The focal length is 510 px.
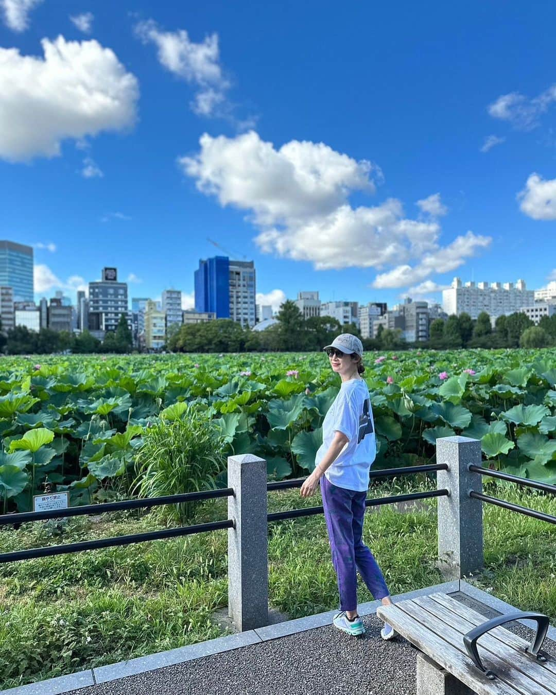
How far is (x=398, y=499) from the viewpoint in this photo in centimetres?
332

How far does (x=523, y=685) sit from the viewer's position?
5.23 ft

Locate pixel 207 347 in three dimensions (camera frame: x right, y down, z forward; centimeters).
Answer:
(-1033, 4, 7544)

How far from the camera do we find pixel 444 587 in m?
3.16

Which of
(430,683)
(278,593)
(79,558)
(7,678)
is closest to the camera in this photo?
(430,683)

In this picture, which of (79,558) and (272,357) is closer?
(79,558)

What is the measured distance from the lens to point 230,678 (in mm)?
2297

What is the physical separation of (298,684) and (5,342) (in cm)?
7520

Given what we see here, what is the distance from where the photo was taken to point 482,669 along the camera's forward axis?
1670 millimetres

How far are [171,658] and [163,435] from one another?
2438mm

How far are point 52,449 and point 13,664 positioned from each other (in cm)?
346

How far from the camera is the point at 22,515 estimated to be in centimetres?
237

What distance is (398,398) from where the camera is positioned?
683cm

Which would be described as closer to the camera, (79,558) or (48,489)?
(79,558)

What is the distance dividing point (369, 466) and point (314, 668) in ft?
3.13

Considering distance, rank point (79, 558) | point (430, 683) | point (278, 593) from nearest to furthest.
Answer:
point (430, 683) → point (278, 593) → point (79, 558)

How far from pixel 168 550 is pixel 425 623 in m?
2.24

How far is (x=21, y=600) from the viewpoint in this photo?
3209mm

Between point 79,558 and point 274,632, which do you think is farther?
point 79,558

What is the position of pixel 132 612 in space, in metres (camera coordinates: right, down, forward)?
(-0.85, 1.54, 2.98)

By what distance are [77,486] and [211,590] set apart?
269cm

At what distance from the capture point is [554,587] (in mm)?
3131

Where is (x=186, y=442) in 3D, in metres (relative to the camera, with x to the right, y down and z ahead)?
(-0.82, 0.86, 4.62)
